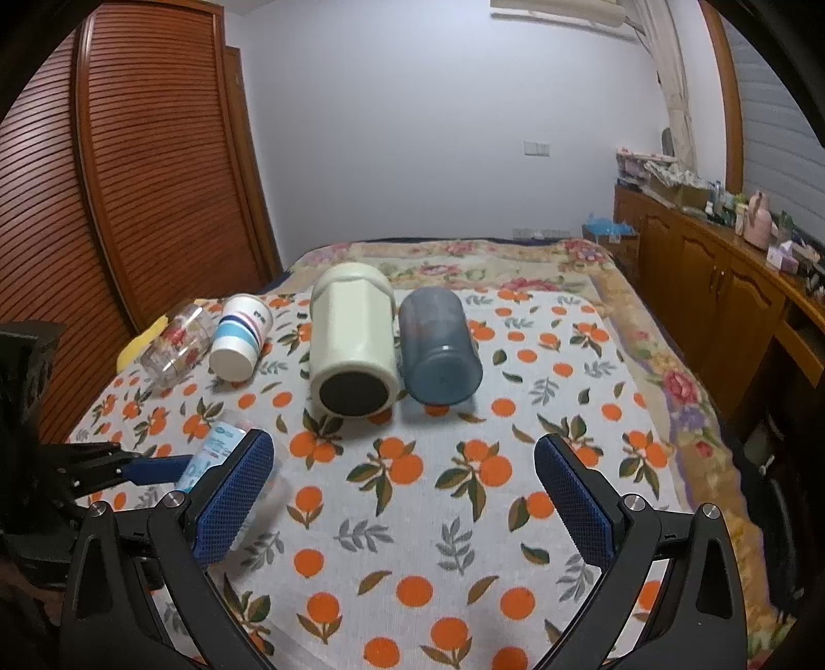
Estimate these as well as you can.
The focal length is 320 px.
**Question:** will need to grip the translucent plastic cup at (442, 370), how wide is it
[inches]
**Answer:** Approximately 2.2 inches.

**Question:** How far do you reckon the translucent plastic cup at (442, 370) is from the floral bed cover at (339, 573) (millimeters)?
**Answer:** Approximately 163 millimeters.

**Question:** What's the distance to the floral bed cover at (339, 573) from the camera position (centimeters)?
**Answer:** Approximately 15.6 centimeters.

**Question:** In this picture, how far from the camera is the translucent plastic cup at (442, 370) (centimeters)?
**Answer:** Approximately 23.9 centimeters.

